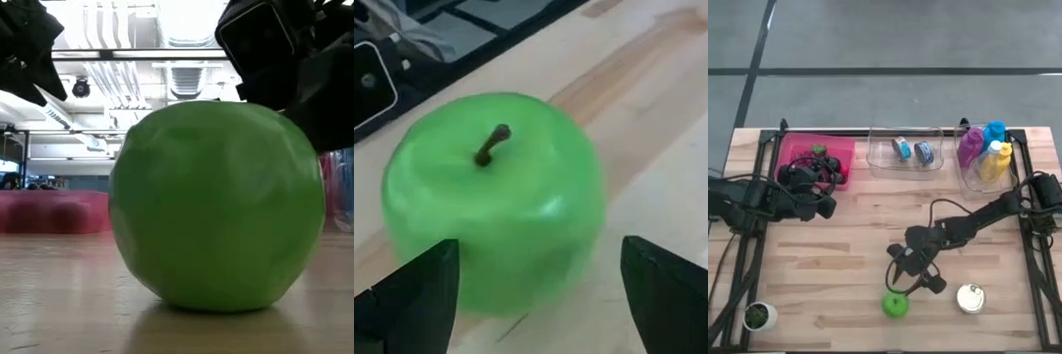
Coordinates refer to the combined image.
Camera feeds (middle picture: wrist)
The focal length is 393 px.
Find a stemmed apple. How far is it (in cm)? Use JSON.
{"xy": [493, 202], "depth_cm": 11.3}
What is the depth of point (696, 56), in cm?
25.8
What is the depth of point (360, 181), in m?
0.22
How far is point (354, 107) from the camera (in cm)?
22.4
